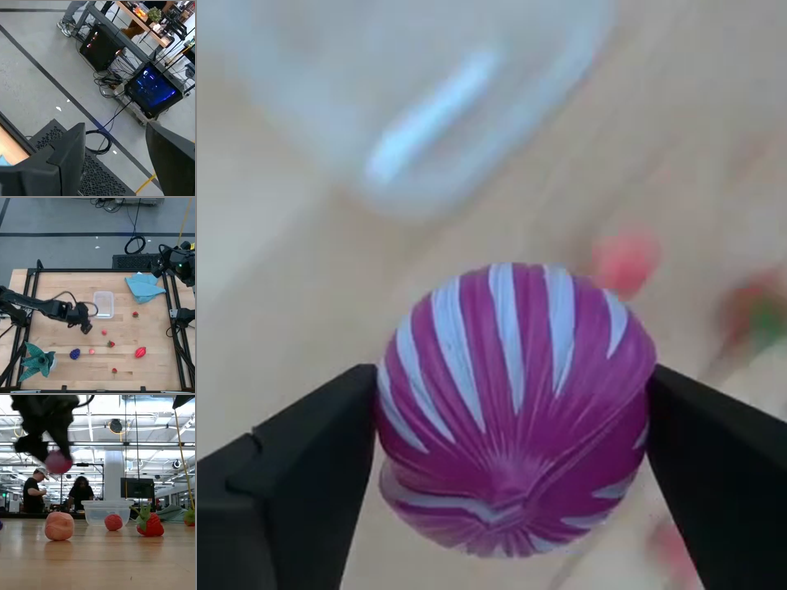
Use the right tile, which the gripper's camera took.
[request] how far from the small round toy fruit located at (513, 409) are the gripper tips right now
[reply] 0.022 m.
